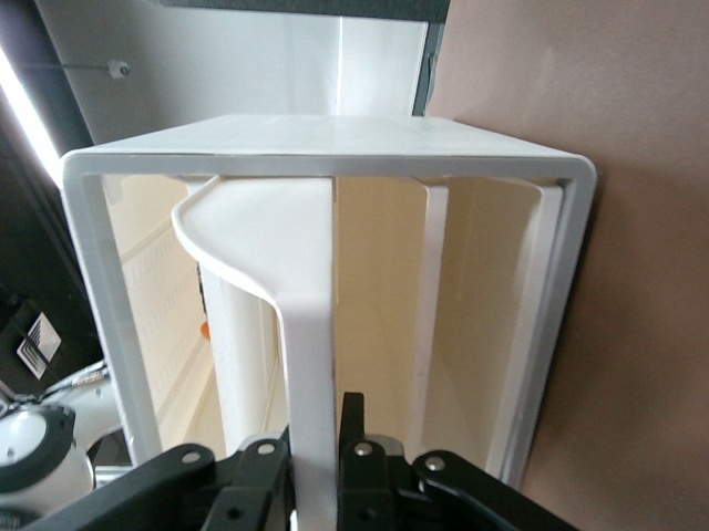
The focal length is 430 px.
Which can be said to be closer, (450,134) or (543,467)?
(543,467)

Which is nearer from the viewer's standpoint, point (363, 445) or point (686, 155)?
point (363, 445)

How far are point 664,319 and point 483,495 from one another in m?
0.150

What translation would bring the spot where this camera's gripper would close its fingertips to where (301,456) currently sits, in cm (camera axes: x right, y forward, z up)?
(-0.5, -4.7, 1.1)

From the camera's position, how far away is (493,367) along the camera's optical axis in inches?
13.44

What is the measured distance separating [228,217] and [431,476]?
0.389ft

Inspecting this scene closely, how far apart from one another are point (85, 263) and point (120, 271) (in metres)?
0.022

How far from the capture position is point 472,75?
46.9 centimetres

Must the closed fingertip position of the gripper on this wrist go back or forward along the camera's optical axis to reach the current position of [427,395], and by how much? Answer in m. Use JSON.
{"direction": "forward", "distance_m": 0.136}

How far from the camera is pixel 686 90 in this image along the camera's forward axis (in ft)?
0.610

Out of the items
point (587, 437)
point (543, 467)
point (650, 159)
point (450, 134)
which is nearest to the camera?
point (650, 159)

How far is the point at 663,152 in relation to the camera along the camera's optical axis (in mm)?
197

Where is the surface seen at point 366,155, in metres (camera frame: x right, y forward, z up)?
(0.004, 0.225, 0.060)

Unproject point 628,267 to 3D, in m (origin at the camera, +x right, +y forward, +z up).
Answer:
(0.139, 0.218, 0.002)

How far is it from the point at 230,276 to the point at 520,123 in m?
0.305

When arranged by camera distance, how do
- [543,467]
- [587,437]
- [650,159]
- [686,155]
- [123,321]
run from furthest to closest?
[543,467]
[123,321]
[587,437]
[650,159]
[686,155]

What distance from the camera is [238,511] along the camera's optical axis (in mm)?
86

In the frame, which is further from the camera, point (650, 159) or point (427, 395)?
point (427, 395)

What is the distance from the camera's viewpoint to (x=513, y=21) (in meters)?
0.366

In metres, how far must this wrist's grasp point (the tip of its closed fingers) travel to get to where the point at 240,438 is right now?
0.174

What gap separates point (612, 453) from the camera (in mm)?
226

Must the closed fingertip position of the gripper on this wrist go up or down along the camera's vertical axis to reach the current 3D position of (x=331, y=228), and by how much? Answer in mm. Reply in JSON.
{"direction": "up", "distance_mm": 78}

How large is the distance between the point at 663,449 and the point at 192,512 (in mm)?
200

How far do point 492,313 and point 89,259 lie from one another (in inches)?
11.09

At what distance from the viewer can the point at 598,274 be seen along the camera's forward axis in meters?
0.242

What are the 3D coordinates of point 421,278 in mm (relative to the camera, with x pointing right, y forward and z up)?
(39, 265, -5)

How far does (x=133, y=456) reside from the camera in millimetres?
316
